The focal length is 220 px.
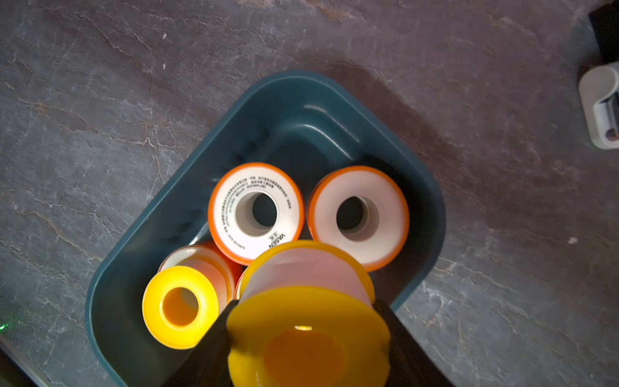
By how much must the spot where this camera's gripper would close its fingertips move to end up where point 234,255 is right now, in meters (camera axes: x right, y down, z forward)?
(-0.052, -0.006, 0.063)

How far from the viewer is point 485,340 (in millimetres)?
198

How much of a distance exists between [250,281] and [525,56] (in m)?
0.290

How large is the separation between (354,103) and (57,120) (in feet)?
1.001

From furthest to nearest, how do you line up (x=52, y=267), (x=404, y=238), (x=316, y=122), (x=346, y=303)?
(x=52, y=267) → (x=316, y=122) → (x=404, y=238) → (x=346, y=303)

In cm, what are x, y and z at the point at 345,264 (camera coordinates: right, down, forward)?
(1.5, 2.6, 8.3)

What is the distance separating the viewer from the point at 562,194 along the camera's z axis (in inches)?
7.69

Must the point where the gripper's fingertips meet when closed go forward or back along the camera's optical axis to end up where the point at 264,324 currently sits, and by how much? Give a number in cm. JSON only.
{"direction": "back", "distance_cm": 2.9}

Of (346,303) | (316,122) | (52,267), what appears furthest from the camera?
(52,267)

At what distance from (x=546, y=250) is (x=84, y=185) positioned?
0.451 m

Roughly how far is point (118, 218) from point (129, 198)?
2.3cm

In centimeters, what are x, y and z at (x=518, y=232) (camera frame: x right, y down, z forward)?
(19.4, 3.6, 19.7)

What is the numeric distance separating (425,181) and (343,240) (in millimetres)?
65

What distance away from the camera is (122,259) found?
0.523 ft

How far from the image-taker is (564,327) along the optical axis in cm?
19.4

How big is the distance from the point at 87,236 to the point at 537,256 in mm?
437

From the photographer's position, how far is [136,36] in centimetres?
22.3

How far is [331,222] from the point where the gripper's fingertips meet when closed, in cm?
6.9

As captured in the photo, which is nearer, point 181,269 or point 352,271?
point 352,271

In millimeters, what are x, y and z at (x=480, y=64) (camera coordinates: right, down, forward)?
(162, -108, 201)

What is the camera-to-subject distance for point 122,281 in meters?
0.173

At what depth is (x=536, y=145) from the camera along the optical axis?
0.647 feet

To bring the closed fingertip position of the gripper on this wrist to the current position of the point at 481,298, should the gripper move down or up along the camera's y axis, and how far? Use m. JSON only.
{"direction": "down", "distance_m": 0.042}

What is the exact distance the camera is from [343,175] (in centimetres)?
15.4

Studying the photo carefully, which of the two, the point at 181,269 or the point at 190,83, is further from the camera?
the point at 190,83

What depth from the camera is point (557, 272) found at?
19.5cm

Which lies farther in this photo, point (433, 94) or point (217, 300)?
point (433, 94)
